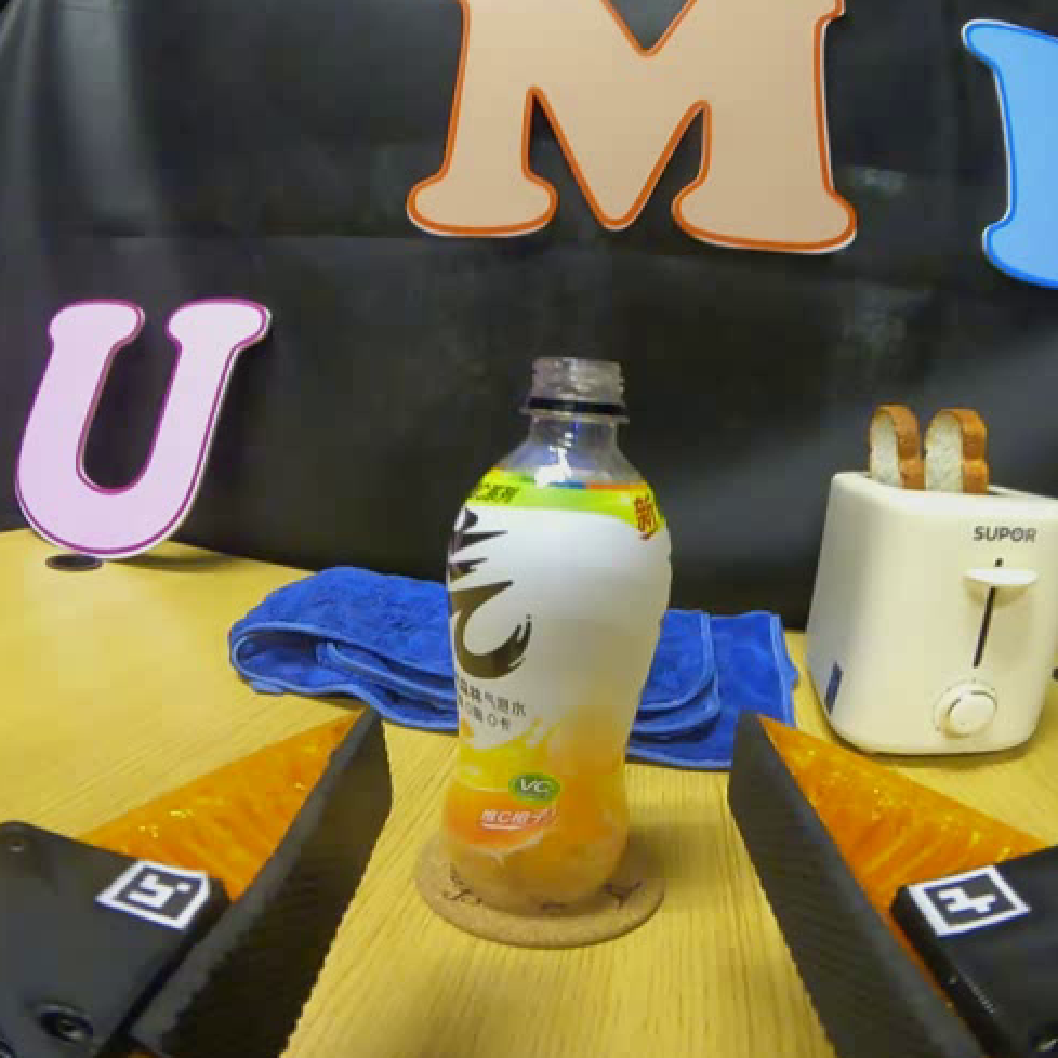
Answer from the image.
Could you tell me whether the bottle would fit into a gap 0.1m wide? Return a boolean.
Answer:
True
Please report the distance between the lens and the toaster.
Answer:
Depth: 0.305m.
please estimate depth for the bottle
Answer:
Close to 0.171m.
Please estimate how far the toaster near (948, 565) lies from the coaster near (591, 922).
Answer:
About 0.248m apart.
